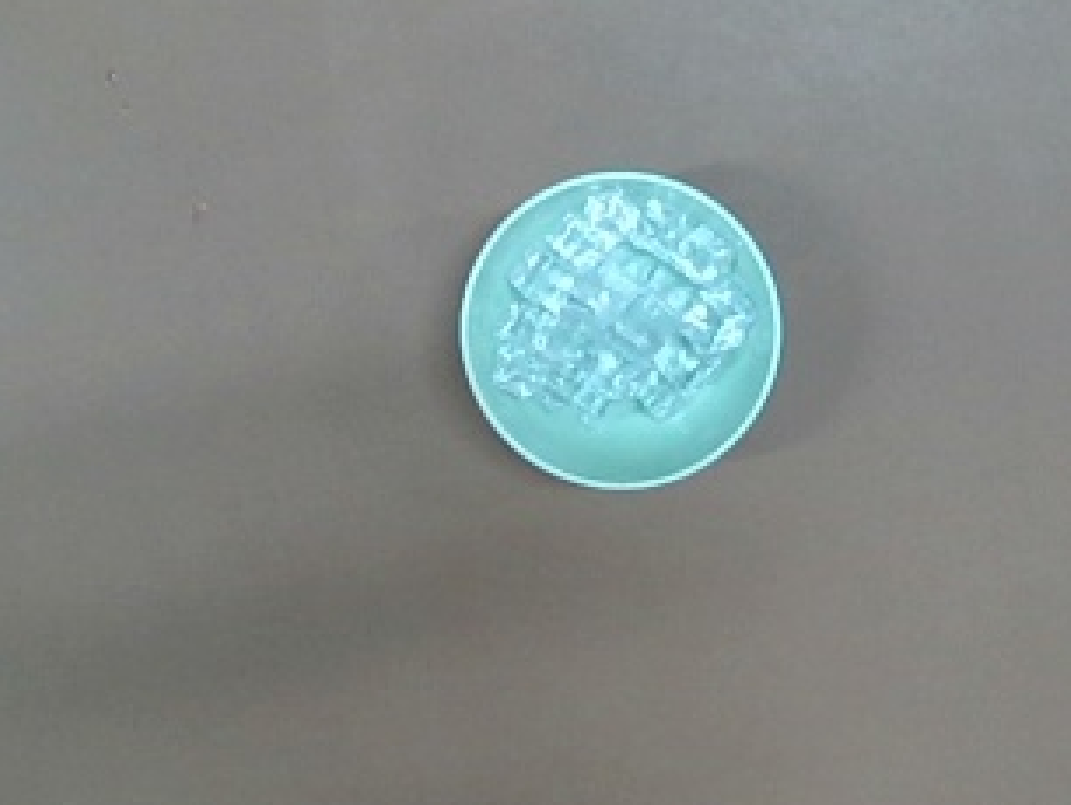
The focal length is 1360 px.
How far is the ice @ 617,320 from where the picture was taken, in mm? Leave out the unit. 590
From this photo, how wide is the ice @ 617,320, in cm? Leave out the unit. 10.4
